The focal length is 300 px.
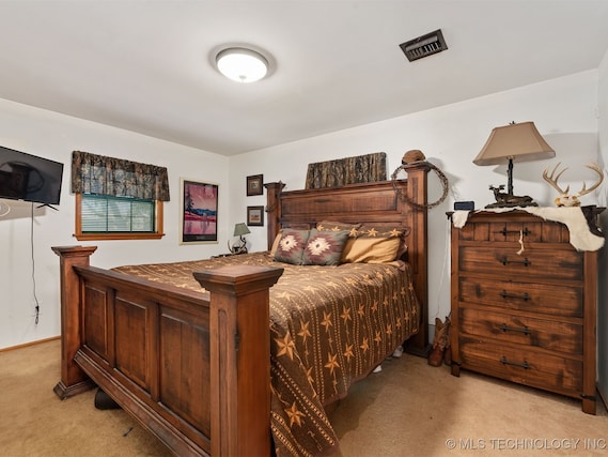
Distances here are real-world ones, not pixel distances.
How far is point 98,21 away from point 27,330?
2.96 m

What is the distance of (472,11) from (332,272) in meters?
1.75

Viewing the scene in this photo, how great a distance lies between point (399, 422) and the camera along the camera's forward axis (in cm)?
178

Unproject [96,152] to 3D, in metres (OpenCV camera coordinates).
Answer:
(-2.36, -0.86, 3.42)

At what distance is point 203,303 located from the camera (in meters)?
1.15

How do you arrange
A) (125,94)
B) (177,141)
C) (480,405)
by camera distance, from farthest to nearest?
(177,141), (125,94), (480,405)

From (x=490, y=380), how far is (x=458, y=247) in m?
1.00

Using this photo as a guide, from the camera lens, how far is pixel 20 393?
207 cm

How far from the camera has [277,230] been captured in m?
3.97

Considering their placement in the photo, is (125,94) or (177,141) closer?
(125,94)

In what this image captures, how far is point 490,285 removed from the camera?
88.3 inches

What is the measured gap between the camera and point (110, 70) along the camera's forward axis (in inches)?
89.1

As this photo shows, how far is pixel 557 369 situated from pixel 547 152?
4.87 ft

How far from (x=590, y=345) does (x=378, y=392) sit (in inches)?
52.3

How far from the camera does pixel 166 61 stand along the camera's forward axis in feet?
7.05

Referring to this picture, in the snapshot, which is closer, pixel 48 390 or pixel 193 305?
pixel 193 305

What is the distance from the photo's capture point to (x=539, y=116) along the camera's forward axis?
8.35 ft

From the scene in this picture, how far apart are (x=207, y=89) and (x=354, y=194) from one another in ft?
5.79

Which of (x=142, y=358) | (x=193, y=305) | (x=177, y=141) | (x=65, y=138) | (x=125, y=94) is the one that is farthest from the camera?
(x=177, y=141)

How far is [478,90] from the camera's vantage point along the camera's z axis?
2658mm

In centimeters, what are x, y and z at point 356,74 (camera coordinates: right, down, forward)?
(41, -120, 237)

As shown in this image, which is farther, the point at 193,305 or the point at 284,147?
the point at 284,147

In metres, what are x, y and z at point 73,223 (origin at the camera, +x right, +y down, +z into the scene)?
(-2.51, -0.06, 3.26)
